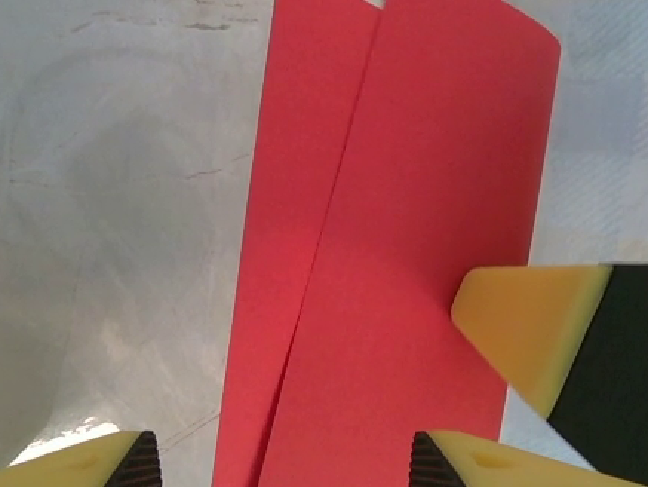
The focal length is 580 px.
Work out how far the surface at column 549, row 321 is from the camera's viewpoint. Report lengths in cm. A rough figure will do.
13 cm

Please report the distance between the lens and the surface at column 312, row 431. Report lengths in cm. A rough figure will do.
15 cm

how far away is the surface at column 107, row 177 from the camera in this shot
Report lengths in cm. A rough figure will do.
10 cm

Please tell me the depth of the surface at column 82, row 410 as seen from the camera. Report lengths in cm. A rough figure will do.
10 cm

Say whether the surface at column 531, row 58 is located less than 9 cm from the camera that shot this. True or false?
False

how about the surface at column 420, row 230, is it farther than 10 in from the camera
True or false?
False

